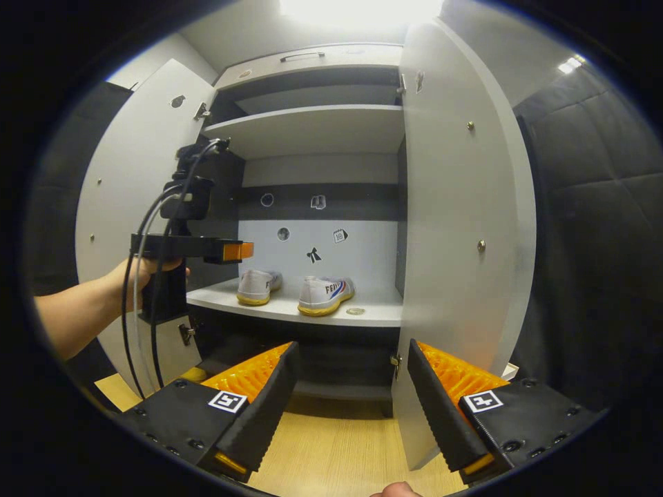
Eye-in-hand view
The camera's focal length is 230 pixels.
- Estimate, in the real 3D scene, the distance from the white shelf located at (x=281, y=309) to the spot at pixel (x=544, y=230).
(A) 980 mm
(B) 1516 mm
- (A)
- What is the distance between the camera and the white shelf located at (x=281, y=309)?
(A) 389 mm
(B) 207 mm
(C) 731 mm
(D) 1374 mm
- (A)
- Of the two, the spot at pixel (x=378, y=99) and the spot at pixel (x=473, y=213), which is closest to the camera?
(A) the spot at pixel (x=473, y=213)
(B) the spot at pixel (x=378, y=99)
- (A)
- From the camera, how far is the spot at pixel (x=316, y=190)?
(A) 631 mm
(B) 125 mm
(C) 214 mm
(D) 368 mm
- (A)
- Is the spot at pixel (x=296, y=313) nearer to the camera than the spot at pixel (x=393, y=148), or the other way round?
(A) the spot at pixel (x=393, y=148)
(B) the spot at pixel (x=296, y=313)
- (B)
